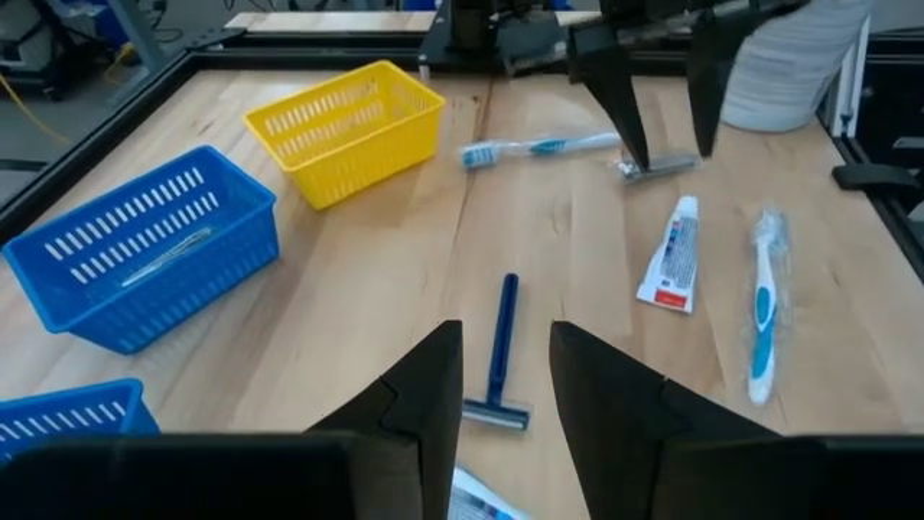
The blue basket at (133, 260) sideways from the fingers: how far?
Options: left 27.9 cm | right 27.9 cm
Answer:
left 27.9 cm
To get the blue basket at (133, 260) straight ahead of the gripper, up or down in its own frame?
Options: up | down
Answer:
down
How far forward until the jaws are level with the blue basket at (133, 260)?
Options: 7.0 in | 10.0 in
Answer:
10.0 in
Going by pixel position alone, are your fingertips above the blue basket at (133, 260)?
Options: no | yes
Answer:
no
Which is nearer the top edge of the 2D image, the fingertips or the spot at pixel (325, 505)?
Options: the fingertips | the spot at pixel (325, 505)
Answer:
the fingertips
